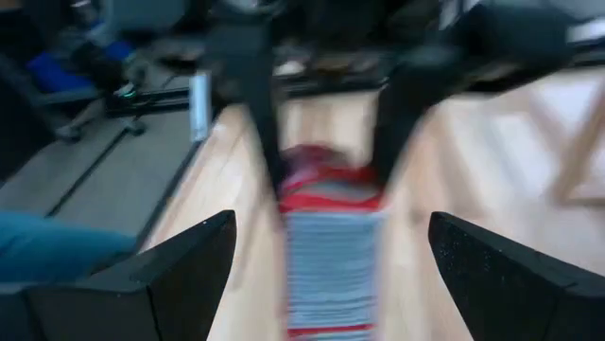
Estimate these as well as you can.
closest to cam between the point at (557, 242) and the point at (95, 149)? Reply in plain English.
Comparing the point at (557, 242) with the point at (95, 149), the nearer to the camera is the point at (557, 242).
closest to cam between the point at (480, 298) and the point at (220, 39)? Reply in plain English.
Comparing the point at (480, 298) with the point at (220, 39), the nearer to the camera is the point at (480, 298).
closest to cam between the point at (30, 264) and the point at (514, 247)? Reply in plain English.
Comparing the point at (30, 264) with the point at (514, 247), the nearer to the camera is the point at (514, 247).
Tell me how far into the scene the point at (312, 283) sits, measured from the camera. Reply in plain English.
The image puts the point at (312, 283) at a depth of 121 millimetres.
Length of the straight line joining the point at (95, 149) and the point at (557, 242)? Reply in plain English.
The real-world distance between the point at (95, 149) and the point at (557, 242) is approximately 2676 millimetres.
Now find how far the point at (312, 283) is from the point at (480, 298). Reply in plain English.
The straight-line distance between the point at (480, 298) and the point at (312, 283) is 61 millimetres.
